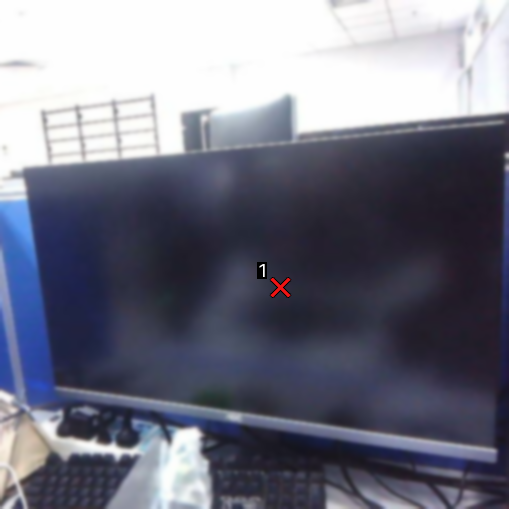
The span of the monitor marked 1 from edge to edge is 0.347 meters.
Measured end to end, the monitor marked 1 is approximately 0.609 meters.
